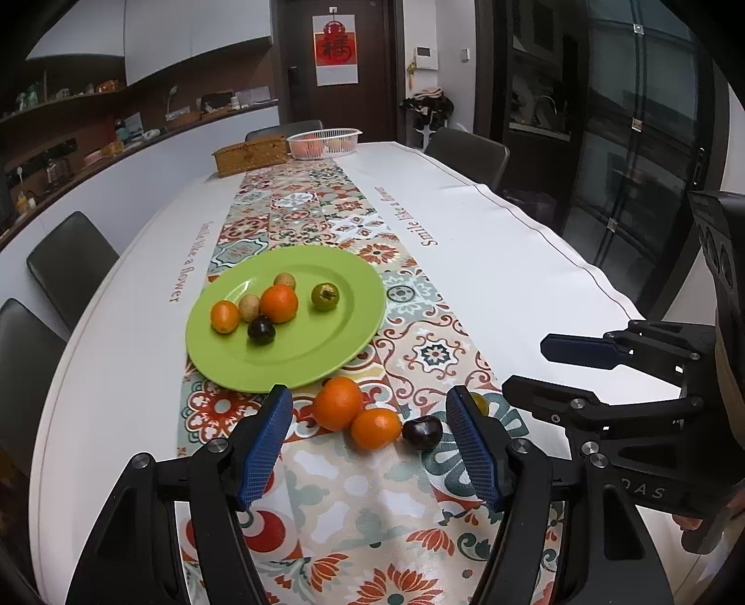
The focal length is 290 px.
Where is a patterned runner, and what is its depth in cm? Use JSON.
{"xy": [354, 494], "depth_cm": 17.0}
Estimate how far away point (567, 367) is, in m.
0.23
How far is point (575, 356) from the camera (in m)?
0.14
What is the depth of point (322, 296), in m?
0.28
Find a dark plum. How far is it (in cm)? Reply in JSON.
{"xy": [422, 433], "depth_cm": 18.2}
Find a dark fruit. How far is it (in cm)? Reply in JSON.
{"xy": [261, 329], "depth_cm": 25.4}
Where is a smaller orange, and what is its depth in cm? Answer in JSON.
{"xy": [376, 428], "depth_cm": 18.2}
